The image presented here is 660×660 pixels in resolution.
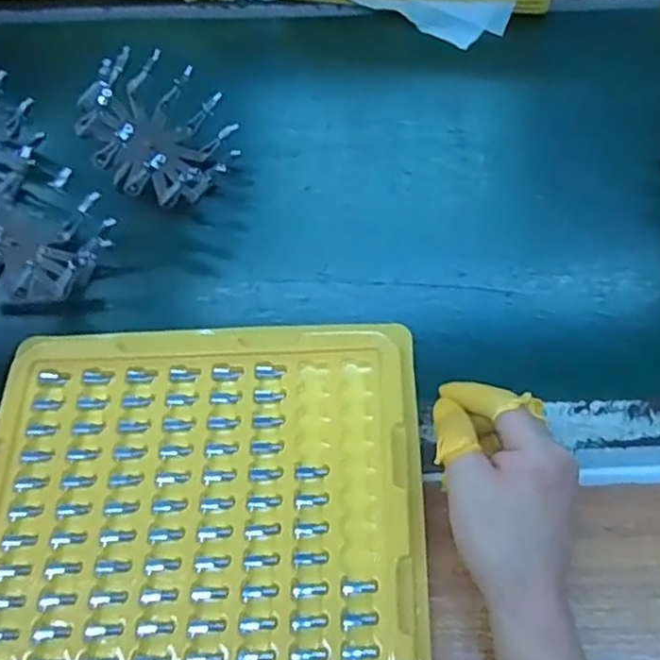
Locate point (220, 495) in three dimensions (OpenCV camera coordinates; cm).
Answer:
(-6.3, 9.9, 39.3)

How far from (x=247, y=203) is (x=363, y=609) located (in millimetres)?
326

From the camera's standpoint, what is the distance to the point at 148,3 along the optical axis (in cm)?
65.3

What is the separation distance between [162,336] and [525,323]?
0.25 meters

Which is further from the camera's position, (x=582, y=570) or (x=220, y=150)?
(x=220, y=150)

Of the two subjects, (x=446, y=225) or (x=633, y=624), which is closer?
(x=633, y=624)

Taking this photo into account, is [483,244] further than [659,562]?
Yes

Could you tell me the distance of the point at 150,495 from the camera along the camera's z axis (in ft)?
1.30

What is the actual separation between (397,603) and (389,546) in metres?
0.03

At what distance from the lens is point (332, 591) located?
36.1cm

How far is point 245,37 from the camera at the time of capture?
0.65m

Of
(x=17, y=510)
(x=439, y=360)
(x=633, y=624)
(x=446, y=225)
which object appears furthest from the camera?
(x=446, y=225)

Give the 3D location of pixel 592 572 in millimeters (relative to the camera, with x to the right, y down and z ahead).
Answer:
(162, 150, 381)

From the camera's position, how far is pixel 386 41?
0.61 m

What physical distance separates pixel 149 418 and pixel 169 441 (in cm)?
2.1

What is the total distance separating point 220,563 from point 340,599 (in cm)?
7.1

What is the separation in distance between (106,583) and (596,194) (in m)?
0.45

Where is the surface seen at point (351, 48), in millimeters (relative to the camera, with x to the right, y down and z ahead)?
(23, -266, 617)

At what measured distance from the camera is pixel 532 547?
325mm

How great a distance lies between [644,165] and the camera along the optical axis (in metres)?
0.52

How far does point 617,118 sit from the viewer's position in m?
0.54

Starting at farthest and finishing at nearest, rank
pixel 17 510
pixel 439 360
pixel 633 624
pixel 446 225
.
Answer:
pixel 446 225
pixel 439 360
pixel 17 510
pixel 633 624

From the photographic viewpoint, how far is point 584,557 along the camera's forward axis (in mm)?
386
